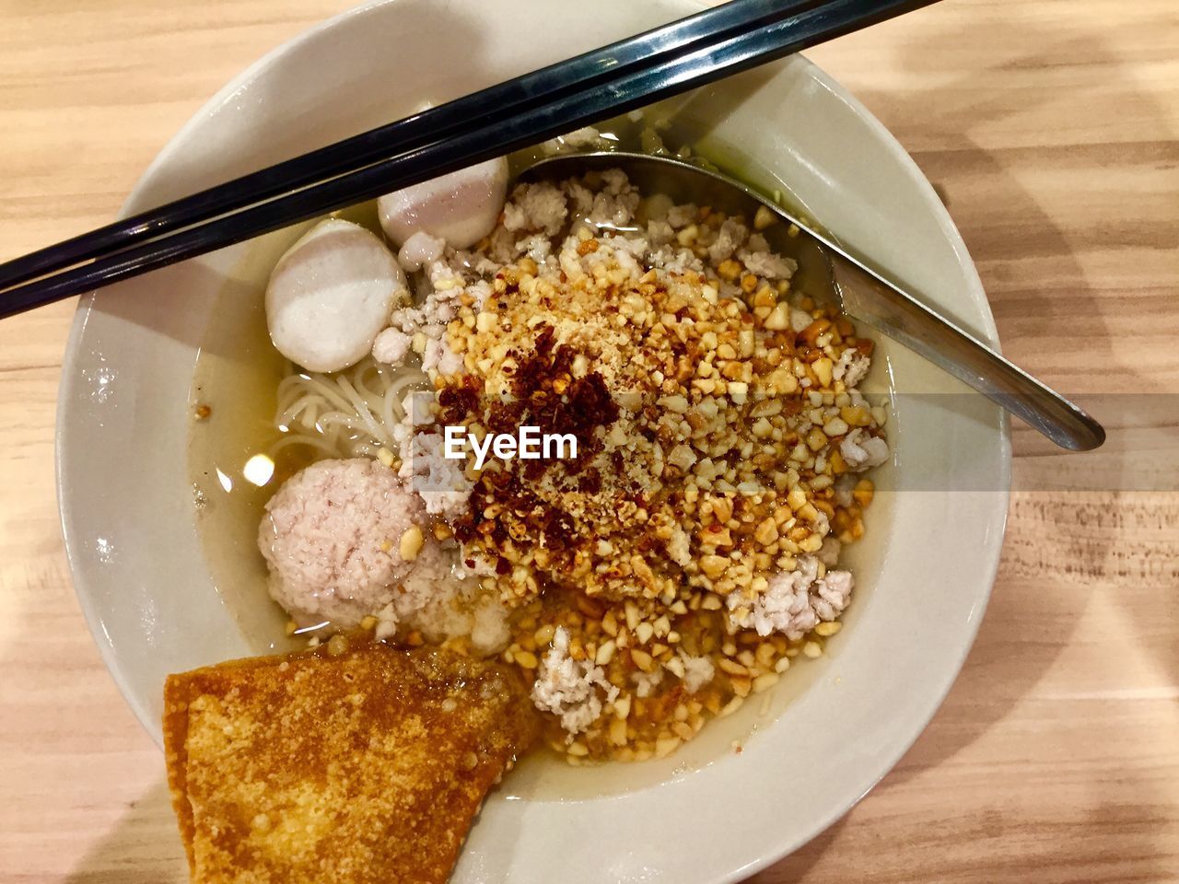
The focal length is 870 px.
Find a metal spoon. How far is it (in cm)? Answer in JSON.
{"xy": [856, 293], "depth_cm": 18.0}
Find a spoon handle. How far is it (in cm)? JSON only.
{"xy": [961, 356], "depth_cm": 16.6}
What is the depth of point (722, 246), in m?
0.193
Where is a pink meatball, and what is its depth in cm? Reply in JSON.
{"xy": [339, 541], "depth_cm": 18.1}
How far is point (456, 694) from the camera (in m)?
0.184
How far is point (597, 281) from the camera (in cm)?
18.1
